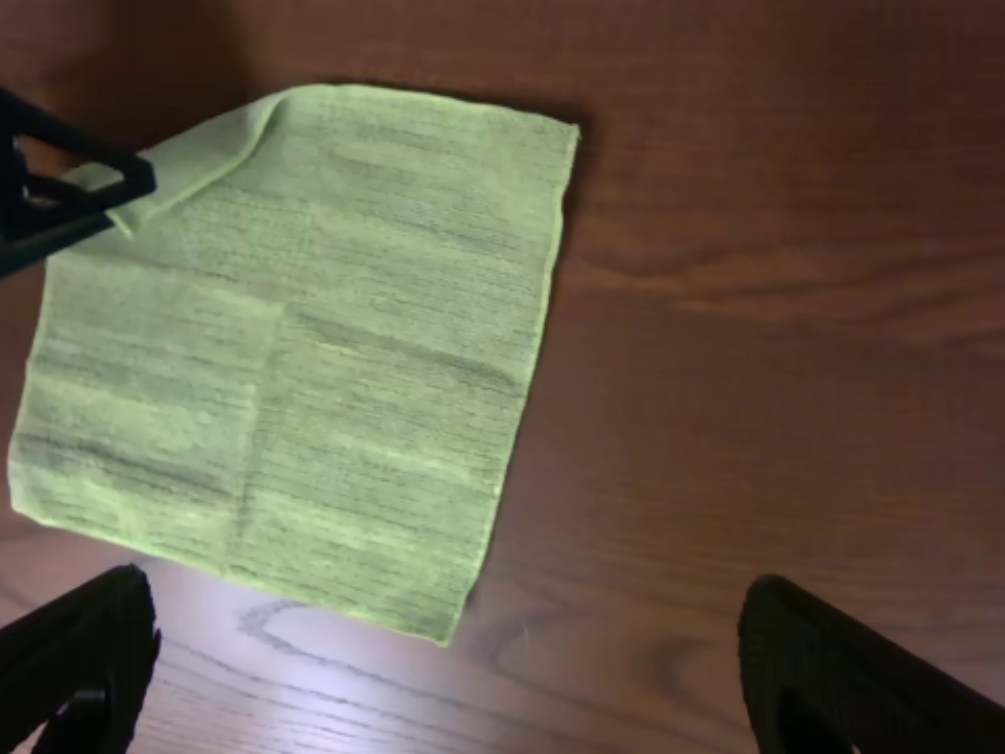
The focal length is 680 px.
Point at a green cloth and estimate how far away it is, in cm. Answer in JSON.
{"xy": [287, 342], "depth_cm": 40.3}
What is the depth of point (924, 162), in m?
0.359
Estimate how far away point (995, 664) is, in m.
0.359
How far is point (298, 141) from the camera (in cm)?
40.0
